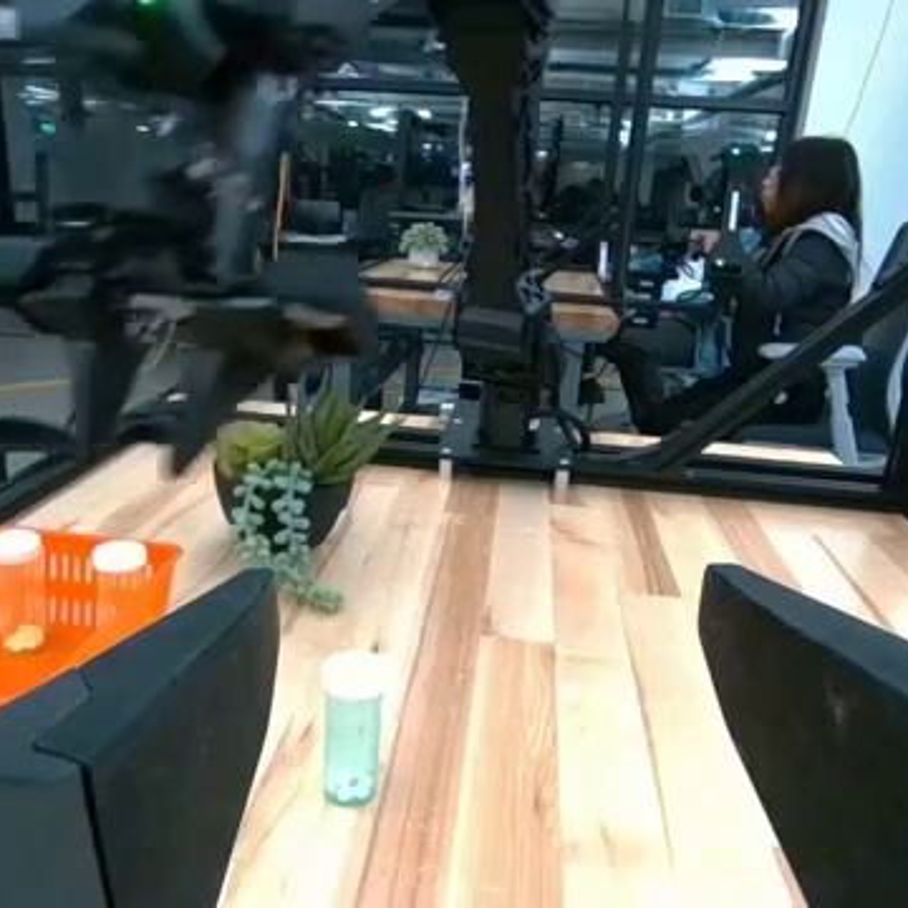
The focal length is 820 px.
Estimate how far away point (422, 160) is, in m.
3.588
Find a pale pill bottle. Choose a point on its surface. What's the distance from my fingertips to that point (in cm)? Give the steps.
Where the fingertips would meet: pixel (500, 605), depth ≈ 11.0 cm
Pale pill bottle: pixel (11, 551), depth ≈ 42.1 cm
Forward = object depth - fingertip depth = 42.1 - 11.0 = 31.1 cm
Right of the fingertips ≈ -22.4 cm
Down from the fingertips ≈ 2.7 cm
Distance = √(forward² + right² + down²) = √(31.1² + (-22.4)² + 2.7²) = 38.4 cm
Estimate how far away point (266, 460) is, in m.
0.561
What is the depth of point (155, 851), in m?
0.070
